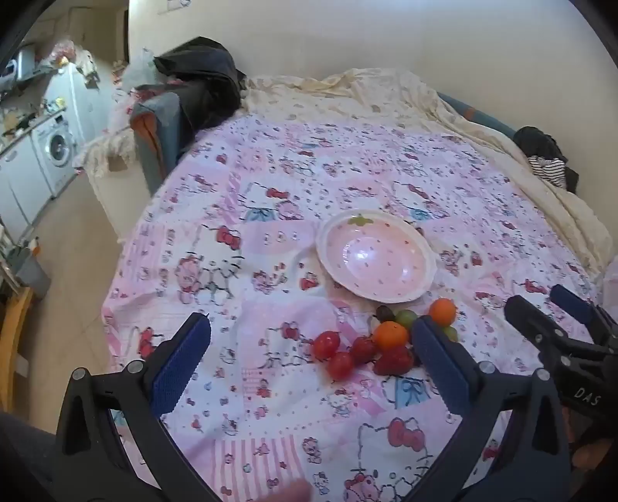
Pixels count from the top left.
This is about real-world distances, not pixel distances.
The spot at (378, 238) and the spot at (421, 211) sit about 13.4 centimeters from each other.
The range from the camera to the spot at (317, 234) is 38.3 centimeters.
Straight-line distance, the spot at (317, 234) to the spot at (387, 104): 122.0 centimeters.
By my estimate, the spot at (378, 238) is 41.8 centimeters from the camera.
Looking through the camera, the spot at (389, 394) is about 20.7 centimeters away.
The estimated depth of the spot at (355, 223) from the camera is 42.4 centimeters.
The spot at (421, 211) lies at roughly 46.1 centimeters from the camera.
